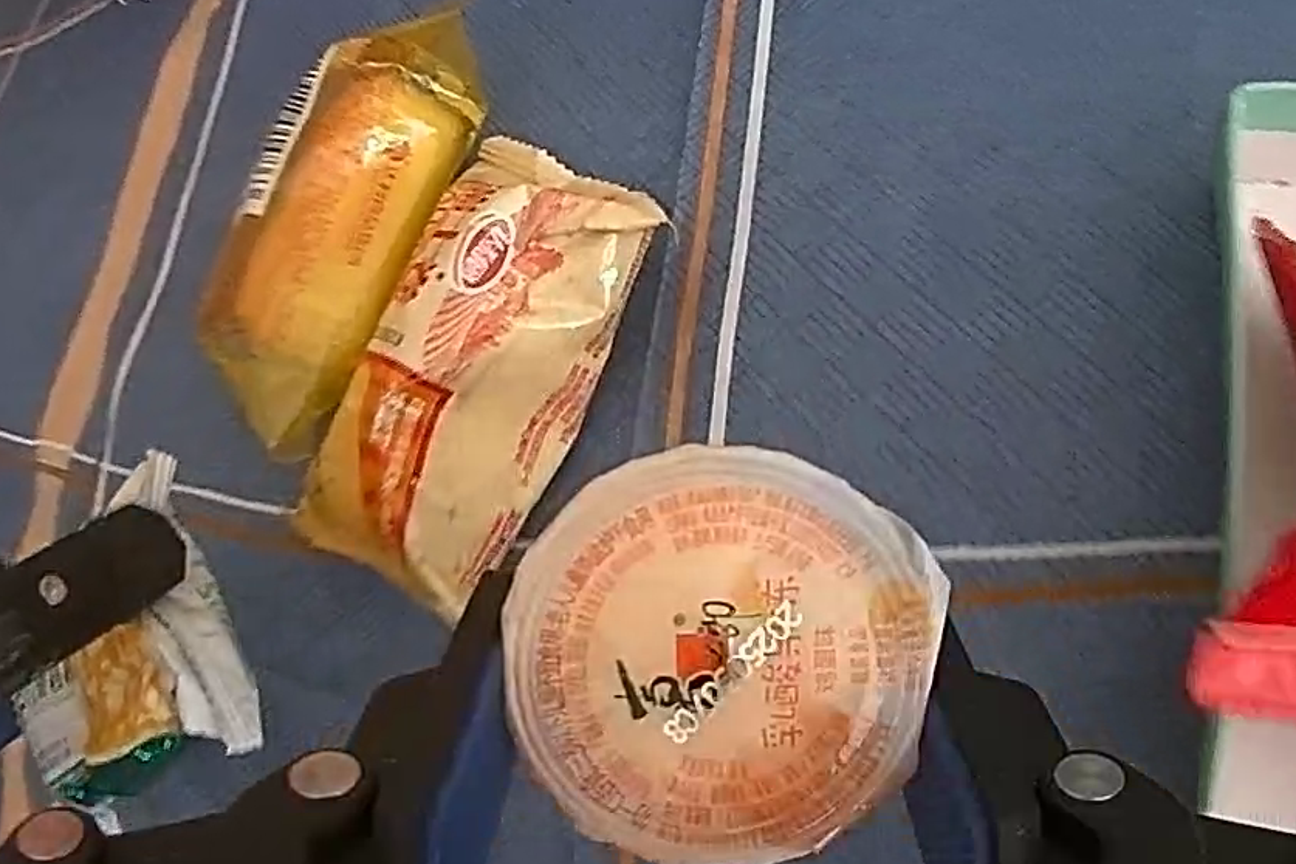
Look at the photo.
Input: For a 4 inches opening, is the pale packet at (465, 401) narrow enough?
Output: Yes
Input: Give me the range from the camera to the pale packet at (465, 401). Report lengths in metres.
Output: 0.178 metres
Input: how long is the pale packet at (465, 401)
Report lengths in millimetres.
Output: 88 millimetres
